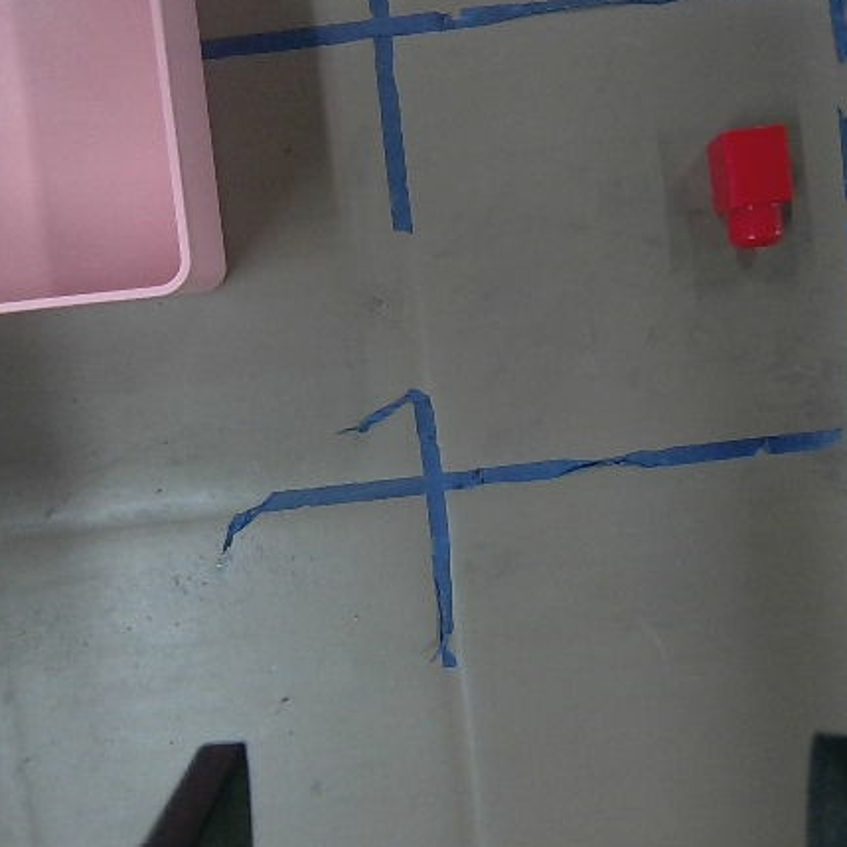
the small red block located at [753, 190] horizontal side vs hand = right
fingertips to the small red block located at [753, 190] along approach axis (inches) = 12
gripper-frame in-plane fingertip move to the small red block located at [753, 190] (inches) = right: 5; up: 6
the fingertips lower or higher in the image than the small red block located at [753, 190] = lower
